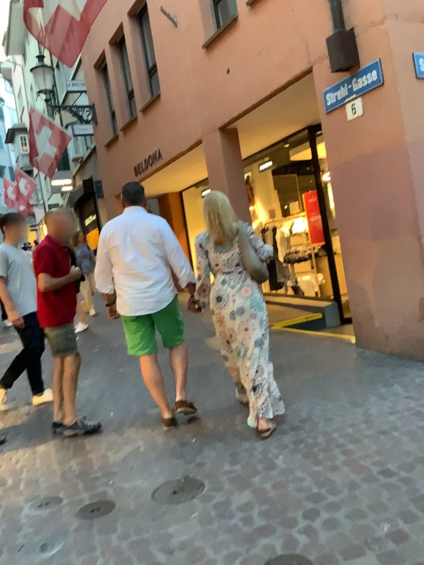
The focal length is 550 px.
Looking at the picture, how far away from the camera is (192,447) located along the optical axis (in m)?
3.55

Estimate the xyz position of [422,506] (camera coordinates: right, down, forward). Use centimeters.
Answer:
(93, 99, 246)

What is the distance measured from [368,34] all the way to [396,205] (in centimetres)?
145

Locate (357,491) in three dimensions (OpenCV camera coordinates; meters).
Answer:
(0.70, 1.00, 2.67)

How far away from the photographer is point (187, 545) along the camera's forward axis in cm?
243

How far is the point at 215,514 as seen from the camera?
8.73 ft

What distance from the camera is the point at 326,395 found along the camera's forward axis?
415 centimetres

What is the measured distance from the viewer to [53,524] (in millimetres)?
2804

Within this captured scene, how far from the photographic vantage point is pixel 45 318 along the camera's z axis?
13.7 feet

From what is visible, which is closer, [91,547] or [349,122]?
[91,547]

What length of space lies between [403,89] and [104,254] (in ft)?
9.05

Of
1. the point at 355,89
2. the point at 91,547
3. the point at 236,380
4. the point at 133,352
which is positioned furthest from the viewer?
the point at 355,89

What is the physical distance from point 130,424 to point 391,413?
6.12ft

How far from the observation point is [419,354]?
15.2ft

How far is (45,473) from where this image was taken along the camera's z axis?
3.46 metres

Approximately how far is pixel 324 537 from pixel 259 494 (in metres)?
0.52

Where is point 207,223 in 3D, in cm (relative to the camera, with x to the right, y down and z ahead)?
(-3, -41, 381)

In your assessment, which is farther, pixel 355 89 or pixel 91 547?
pixel 355 89

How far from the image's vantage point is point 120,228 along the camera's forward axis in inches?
152

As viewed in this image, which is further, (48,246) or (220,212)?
(48,246)

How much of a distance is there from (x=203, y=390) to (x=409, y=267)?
2.02 meters

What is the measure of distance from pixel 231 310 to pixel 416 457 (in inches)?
56.4

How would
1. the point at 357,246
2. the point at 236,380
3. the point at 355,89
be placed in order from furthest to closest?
the point at 357,246
the point at 355,89
the point at 236,380
